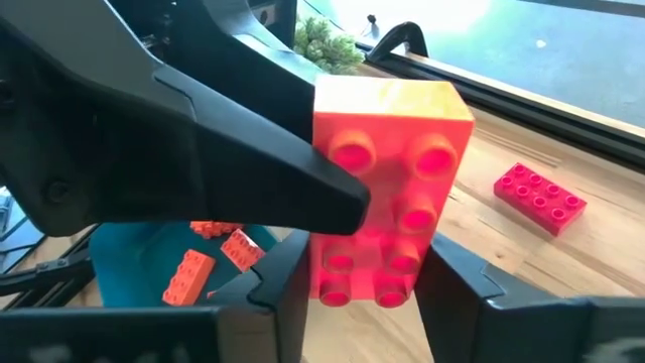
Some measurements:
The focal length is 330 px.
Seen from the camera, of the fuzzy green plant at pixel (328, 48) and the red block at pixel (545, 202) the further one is the fuzzy green plant.
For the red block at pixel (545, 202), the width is 3.6 cm.
